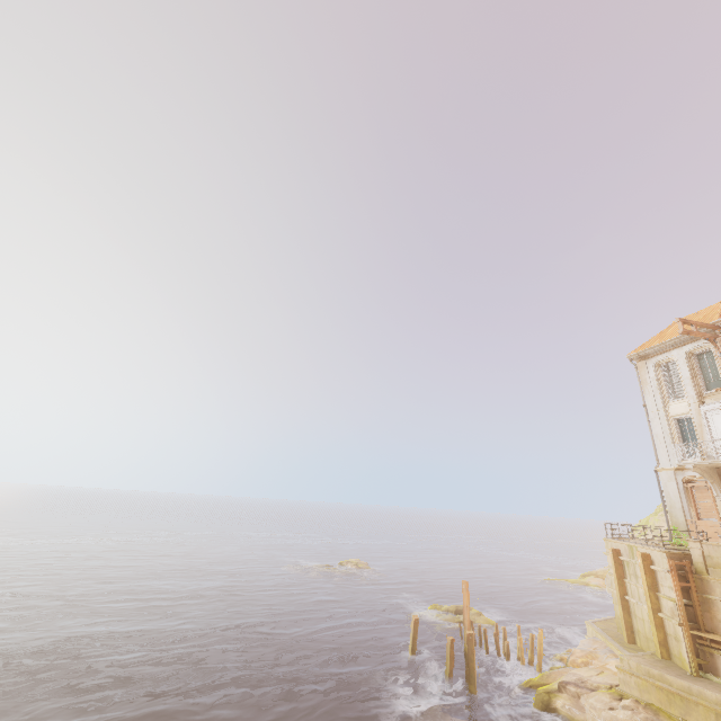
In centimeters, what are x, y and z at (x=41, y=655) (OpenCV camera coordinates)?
(-2034, 1876, 2295)

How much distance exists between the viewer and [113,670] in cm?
2158

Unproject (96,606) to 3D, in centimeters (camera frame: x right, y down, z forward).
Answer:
(-2398, 2234, 3272)

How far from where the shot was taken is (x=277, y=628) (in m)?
30.3

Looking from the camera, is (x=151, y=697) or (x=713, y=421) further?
(x=713, y=421)

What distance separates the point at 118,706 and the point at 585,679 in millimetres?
24390

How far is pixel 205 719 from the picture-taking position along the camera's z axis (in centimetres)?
1755

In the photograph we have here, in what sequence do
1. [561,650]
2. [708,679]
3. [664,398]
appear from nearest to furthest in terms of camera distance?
1. [708,679]
2. [664,398]
3. [561,650]

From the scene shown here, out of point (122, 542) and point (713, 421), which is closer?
point (713, 421)

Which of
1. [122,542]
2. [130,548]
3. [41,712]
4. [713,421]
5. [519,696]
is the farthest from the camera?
[122,542]

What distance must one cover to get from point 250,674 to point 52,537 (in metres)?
74.3

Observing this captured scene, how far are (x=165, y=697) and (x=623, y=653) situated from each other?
2498 cm

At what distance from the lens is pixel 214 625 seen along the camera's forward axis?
1177 inches

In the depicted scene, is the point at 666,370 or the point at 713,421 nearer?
the point at 713,421

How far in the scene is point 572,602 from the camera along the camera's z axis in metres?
46.0

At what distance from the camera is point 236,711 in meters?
18.3

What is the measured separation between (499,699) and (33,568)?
5541cm

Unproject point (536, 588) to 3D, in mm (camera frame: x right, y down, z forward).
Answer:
(25844, 33440, 52844)

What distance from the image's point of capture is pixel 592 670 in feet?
68.0

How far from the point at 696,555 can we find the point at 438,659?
18.3 meters

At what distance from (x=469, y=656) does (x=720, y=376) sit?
22416 mm

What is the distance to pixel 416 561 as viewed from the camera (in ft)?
233

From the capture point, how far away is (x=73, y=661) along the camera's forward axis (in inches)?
880
